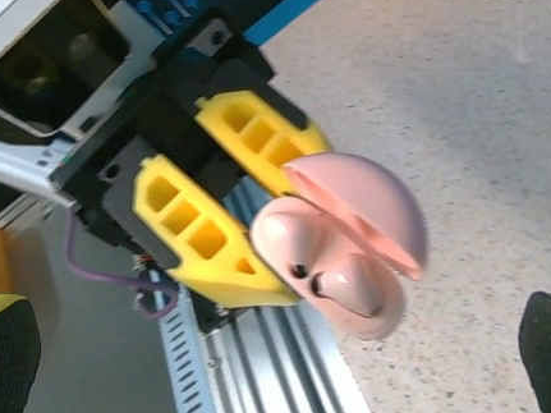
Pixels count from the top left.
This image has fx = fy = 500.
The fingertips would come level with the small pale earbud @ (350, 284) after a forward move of 2.9 cm.
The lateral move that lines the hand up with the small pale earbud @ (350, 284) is 1.9 cm right.
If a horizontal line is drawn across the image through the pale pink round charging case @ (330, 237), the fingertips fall below it.
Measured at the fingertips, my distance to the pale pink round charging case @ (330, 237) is 4.8 cm.
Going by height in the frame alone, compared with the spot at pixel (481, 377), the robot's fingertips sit higher.
